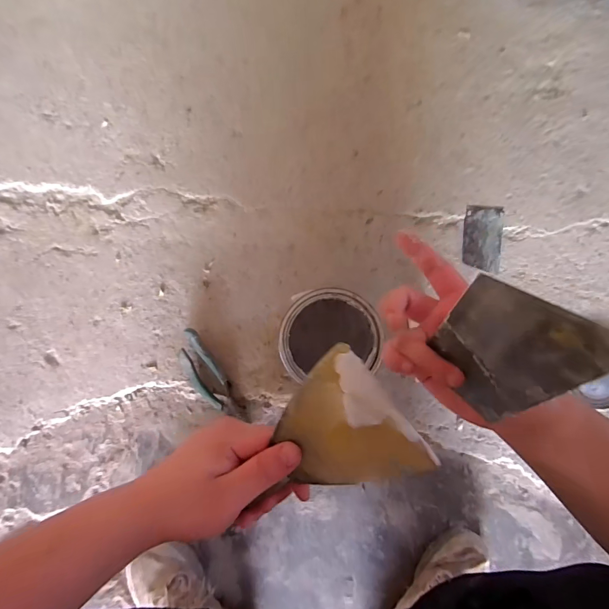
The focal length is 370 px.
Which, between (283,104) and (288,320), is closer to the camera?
(288,320)

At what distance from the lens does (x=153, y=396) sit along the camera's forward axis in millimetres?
685

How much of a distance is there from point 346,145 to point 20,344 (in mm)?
719

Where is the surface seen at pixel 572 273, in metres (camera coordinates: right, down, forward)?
(0.502, -0.059, 0.686)

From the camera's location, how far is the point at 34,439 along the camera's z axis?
676 millimetres

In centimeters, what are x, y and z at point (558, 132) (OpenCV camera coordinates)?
(49.2, -33.4, 71.0)

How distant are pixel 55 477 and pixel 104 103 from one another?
71.6 cm

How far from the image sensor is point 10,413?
666mm

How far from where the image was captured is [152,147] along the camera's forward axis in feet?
2.338

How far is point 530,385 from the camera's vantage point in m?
0.220

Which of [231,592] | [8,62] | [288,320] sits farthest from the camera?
[8,62]

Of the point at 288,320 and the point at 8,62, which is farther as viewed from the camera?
the point at 8,62

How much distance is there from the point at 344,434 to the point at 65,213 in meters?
0.721

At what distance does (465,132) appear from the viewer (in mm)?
713

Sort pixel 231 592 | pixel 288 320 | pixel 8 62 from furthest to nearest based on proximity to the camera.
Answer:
pixel 8 62 → pixel 231 592 → pixel 288 320

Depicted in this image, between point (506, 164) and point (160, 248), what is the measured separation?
2.248ft

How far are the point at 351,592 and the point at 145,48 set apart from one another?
43.56 inches

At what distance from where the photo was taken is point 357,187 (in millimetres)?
700

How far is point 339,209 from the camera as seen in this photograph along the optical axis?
700 mm

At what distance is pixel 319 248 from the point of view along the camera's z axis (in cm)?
69.9

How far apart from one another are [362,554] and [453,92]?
0.884 metres

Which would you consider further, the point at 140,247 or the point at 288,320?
the point at 140,247

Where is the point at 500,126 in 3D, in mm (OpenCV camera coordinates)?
(384, -347, 716)
